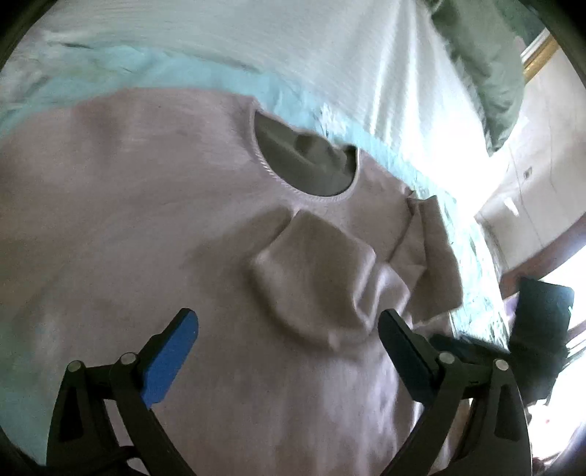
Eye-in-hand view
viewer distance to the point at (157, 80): 16.8cm
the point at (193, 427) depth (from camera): 9.5cm
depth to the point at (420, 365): 6.3cm
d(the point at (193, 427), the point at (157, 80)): 31.4cm
